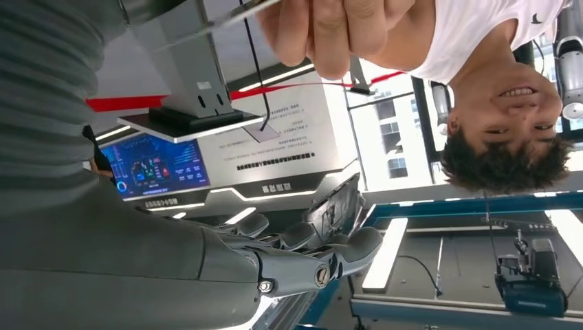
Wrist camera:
lens-to-spot at <212, 59> distance: 4.0 ft
